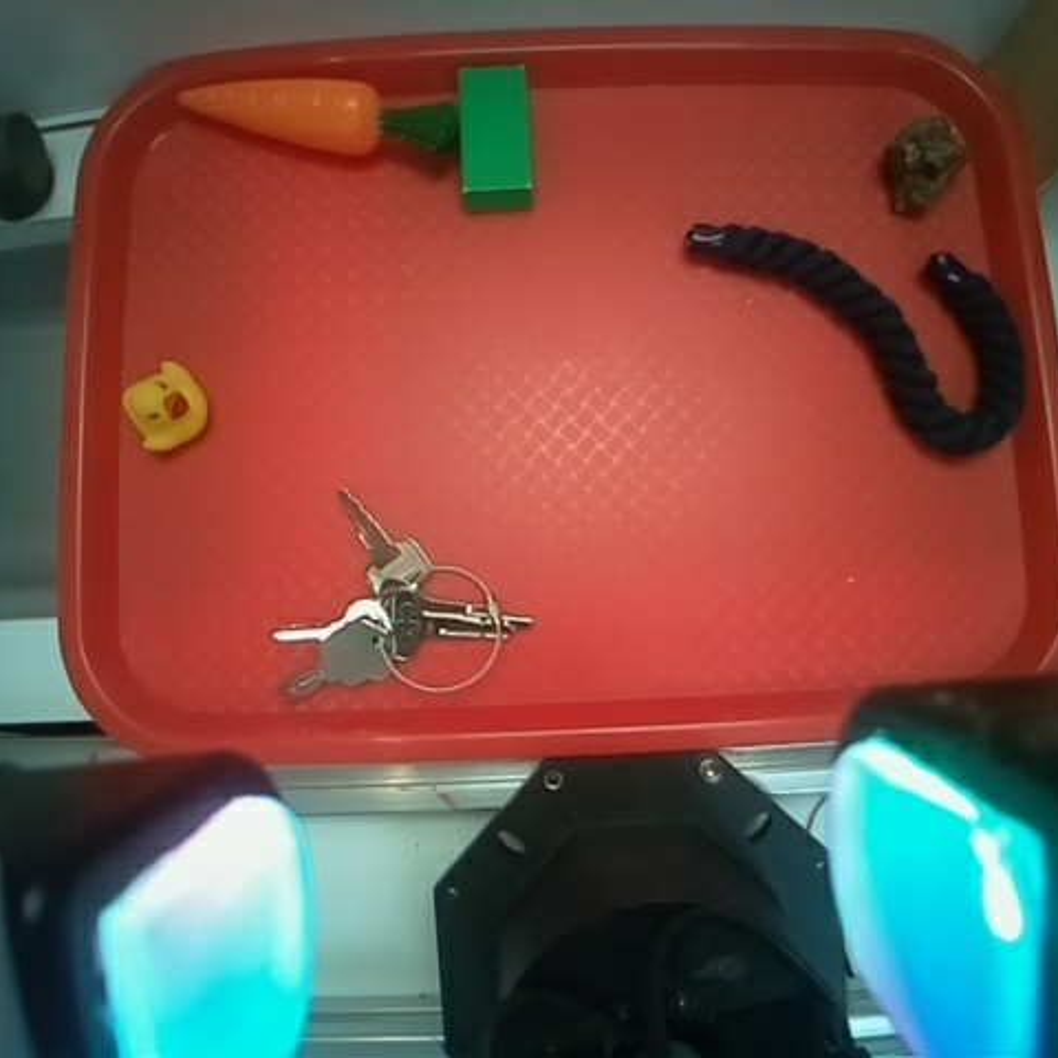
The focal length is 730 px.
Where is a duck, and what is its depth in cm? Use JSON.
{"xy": [166, 408], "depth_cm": 28.0}
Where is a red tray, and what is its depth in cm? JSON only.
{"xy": [569, 715], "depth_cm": 27.8}
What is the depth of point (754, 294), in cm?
30.2
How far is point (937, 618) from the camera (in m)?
0.291
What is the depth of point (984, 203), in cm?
30.5
